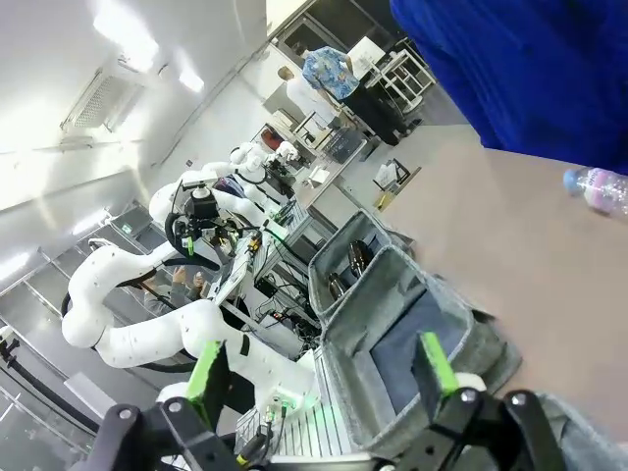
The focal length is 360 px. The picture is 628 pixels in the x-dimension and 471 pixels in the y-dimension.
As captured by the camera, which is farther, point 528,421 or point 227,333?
point 227,333

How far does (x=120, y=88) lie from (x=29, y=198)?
135.2 centimetres

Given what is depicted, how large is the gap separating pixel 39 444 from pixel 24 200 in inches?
81.84

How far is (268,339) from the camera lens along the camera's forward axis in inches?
103.07

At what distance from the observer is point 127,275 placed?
0.867 meters

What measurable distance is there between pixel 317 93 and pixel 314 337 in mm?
3341

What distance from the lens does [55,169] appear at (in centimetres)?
263.3

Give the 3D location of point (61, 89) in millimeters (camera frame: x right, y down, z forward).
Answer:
(-1893, -1145, 1982)

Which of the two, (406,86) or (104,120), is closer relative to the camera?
(104,120)

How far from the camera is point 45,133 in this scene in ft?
7.011

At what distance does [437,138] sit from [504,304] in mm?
3541

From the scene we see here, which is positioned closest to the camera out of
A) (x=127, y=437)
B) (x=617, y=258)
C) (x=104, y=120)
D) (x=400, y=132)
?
(x=127, y=437)

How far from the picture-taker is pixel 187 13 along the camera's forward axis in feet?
9.258

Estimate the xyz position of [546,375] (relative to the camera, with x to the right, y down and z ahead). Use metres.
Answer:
(0.268, 0.153, 0.327)

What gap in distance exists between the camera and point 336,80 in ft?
13.425

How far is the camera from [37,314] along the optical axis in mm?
2662

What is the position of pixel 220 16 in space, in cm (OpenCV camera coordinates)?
(-109.4, -263.5, 342.5)

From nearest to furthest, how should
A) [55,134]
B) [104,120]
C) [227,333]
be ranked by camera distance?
[227,333] < [55,134] < [104,120]

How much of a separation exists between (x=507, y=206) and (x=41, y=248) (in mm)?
4217

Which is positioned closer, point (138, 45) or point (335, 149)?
point (335, 149)

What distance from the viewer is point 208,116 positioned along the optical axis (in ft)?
17.038

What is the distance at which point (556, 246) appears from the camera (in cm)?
42.8

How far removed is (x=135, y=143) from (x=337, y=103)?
2.720 metres
